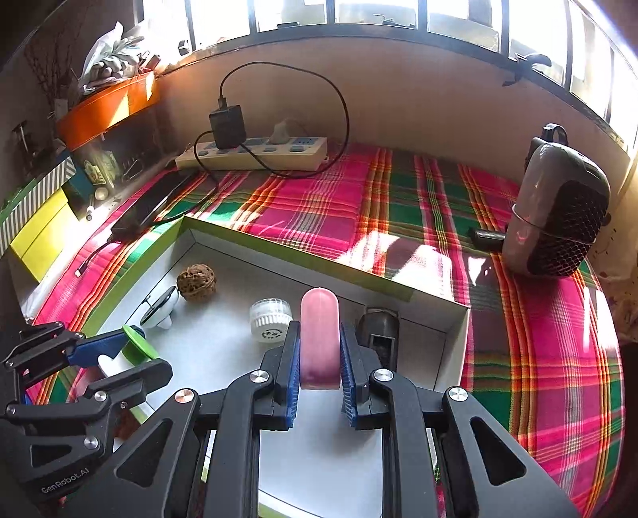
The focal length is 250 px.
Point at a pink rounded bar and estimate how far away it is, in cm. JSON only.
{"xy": [319, 358], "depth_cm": 10.4}
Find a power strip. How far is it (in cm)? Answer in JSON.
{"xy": [302, 153], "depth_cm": 30.0}
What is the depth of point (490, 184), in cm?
29.8
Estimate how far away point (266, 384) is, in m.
0.075
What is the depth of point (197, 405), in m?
0.063
